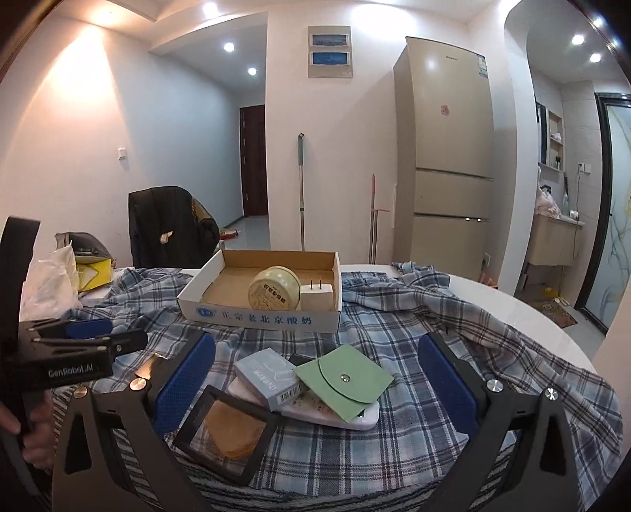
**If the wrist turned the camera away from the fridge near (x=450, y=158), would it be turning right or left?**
Left.

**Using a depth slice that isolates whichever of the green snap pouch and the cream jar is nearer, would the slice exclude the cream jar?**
Yes.

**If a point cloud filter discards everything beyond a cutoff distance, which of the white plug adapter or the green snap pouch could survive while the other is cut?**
The green snap pouch.

